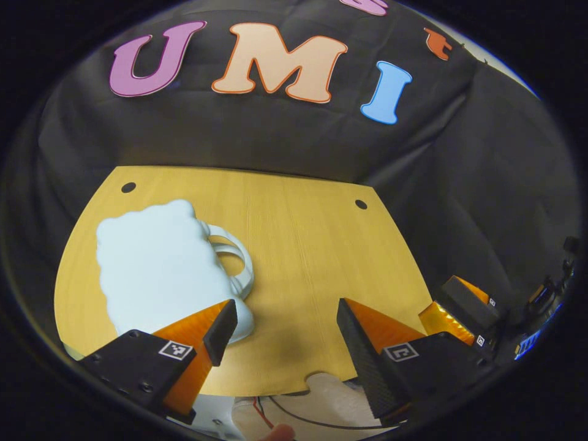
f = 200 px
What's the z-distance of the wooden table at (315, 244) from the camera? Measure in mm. 517 mm.
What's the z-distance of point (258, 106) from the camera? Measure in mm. 455 mm.
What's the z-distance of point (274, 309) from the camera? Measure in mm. 362 mm.
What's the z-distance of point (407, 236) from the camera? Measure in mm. 775 mm.
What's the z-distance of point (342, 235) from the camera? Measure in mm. 571 mm.
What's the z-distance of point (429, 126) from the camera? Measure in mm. 579 mm.
